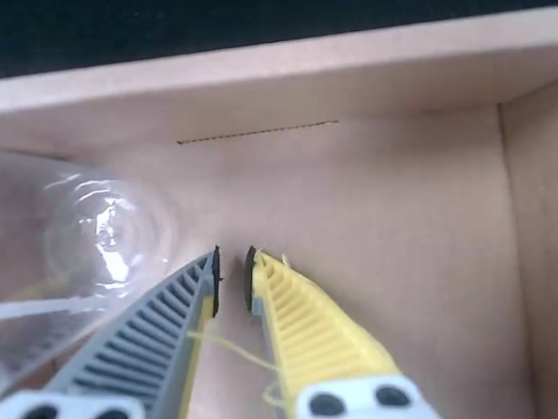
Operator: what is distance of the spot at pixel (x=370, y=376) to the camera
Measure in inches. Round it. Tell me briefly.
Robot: The estimated depth of the spot at pixel (x=370, y=376) from the camera is 3 inches.
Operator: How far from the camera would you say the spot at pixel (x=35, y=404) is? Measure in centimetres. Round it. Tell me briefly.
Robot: From the lens, the spot at pixel (x=35, y=404) is about 7 centimetres away.
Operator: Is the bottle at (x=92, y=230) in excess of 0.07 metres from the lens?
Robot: yes
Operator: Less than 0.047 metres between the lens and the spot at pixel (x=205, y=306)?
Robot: no
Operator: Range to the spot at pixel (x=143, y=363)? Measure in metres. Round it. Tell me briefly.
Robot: The spot at pixel (x=143, y=363) lies at roughly 0.08 metres from the camera.
